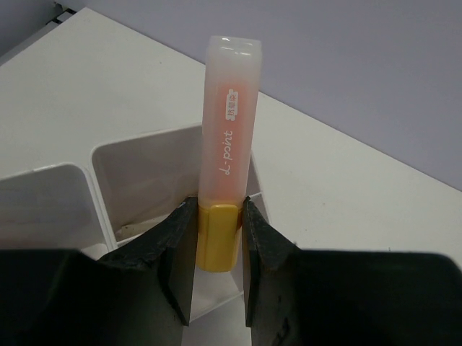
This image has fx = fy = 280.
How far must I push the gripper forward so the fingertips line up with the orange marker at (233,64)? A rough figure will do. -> 3 centimeters.
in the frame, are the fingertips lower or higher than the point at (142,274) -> Higher.
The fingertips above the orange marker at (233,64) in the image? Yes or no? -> No.
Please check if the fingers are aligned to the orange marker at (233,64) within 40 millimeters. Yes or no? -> No.
